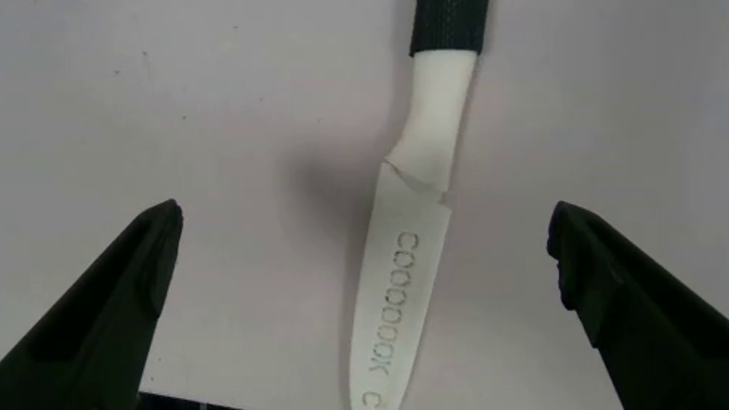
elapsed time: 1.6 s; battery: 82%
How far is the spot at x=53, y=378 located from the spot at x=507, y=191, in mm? approximately 139 millimeters
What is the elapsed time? 1.6 s
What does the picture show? A white knife-like object with lettering on its blade and a black end on its handle is seen against a pale surface, with dark gripper parts at the edges.
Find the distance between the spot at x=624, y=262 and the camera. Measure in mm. approximately 98 millimeters
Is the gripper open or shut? It is open.
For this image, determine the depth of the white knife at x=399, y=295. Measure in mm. approximately 170 millimeters
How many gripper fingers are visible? Two gripper fingers are visible.
